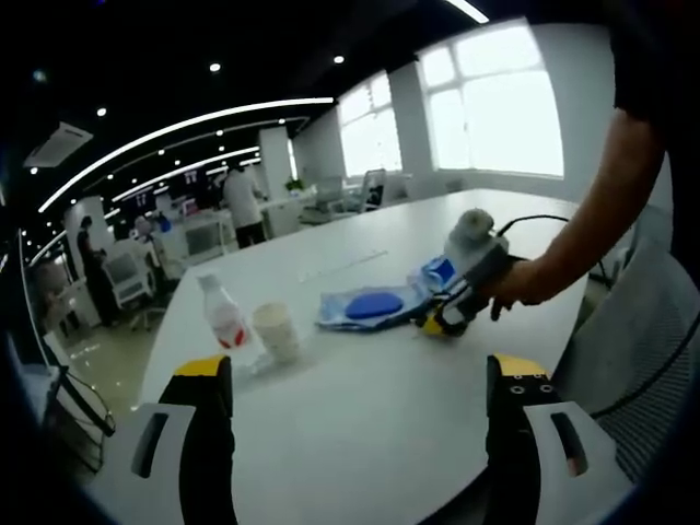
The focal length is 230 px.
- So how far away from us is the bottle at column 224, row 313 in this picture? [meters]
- About 0.276 m from the camera.
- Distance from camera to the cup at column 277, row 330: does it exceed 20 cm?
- Yes
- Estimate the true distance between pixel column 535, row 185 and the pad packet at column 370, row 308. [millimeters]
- It's about 2258 mm.
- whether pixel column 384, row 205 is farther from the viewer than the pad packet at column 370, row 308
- Yes
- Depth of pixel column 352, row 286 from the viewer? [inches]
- Roughly 21.8 in from the viewpoint.
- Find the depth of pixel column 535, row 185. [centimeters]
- Maybe 166.5 cm.
